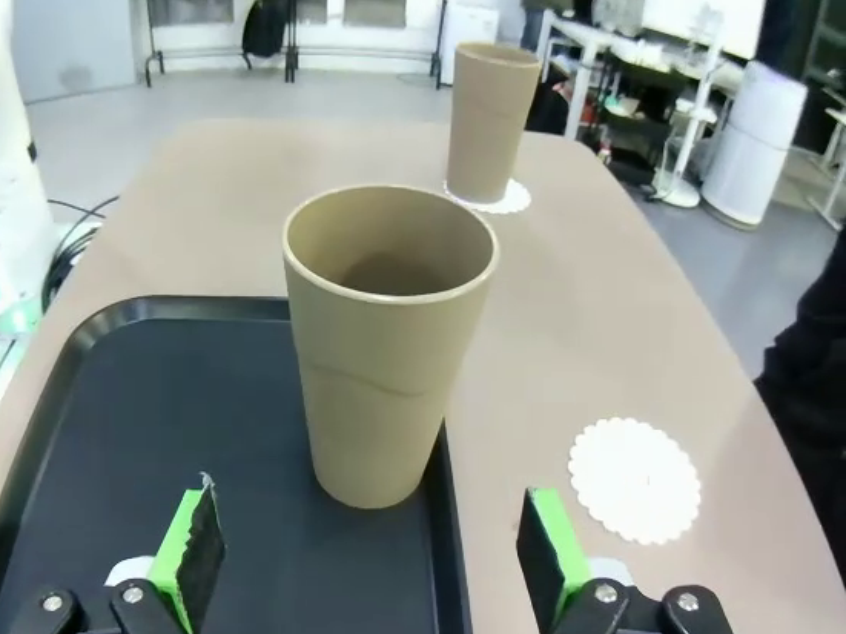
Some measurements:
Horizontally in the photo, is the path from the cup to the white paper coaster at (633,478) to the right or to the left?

right

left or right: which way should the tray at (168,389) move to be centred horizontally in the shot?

right

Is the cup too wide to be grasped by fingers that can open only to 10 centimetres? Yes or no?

no

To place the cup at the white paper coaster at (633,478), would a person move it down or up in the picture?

down

